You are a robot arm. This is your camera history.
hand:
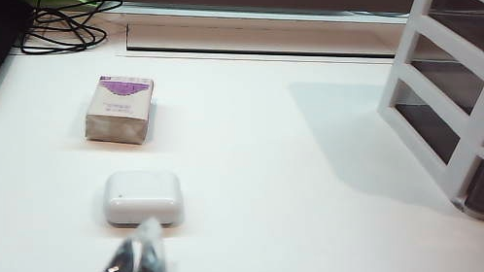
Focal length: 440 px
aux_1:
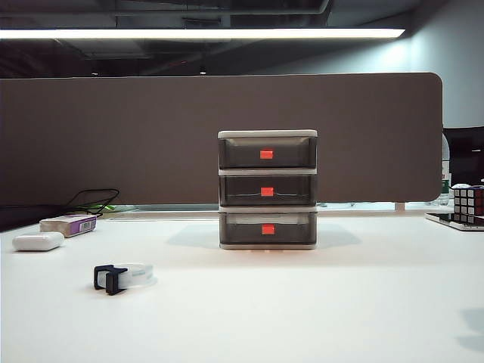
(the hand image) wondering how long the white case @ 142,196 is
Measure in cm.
5.5 cm
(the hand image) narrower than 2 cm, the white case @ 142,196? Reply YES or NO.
NO
